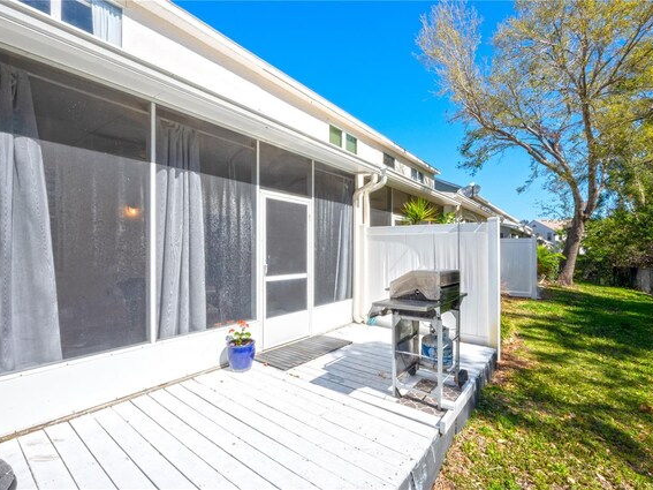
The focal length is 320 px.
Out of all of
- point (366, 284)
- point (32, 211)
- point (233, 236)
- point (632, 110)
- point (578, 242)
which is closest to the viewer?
point (32, 211)

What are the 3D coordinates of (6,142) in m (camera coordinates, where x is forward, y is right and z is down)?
(2.33, -2.31, -0.74)

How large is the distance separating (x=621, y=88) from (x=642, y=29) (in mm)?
1595

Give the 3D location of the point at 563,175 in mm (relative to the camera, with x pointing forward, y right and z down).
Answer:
(11763, 8609, -2508)

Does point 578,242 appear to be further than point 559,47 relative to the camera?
Yes

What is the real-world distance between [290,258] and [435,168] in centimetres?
992

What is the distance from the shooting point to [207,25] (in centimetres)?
433

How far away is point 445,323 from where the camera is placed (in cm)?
504

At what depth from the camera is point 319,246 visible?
525cm

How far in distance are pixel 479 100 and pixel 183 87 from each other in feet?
38.0

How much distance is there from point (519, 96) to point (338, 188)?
9710 mm

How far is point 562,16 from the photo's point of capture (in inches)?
400

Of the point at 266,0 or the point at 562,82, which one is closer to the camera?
the point at 266,0

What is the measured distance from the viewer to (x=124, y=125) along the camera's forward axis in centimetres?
300

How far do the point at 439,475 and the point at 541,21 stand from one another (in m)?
13.5

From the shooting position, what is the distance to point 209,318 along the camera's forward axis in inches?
143

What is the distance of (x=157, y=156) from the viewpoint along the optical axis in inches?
126

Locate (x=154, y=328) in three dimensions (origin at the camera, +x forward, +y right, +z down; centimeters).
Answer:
(314, -167, 81)

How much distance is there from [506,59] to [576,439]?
12367 millimetres

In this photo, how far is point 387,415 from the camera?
2.74 metres

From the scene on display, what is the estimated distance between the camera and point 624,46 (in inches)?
398

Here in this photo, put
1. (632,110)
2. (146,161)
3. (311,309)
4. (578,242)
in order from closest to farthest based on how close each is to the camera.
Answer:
(146,161) < (311,309) < (632,110) < (578,242)
